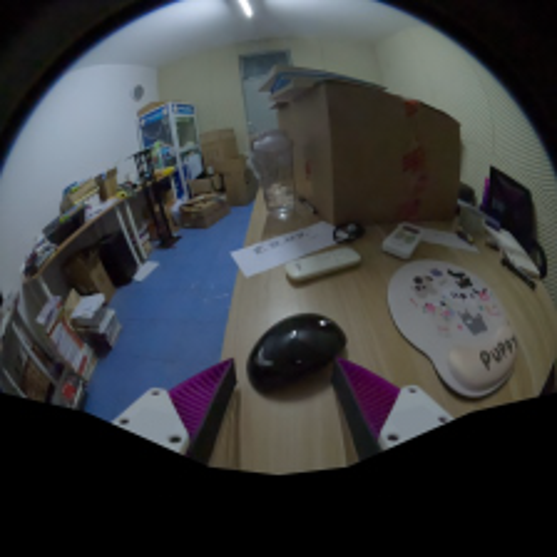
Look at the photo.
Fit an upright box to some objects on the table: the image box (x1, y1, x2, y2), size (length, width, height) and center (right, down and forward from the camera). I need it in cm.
black computer mouse: [246, 313, 346, 390]; [10.1, 5.6, 3.3]; [1.6, 7.1, 20.5] cm

